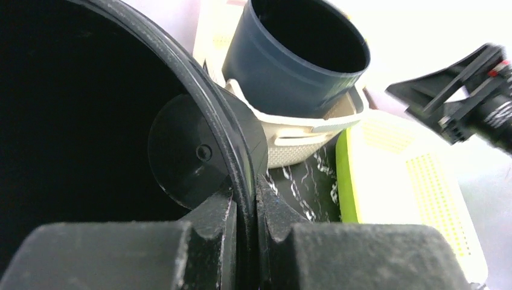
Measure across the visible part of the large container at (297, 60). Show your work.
Real size: about 20.0 cm
Edge pixels: (234, 34), (356, 80)
Size in pixels = sqrt((356 - 234)^2 + (80 - 34)^2) = 130 px
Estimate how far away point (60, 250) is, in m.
0.032
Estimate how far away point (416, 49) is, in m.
0.686
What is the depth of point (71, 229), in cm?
3.4
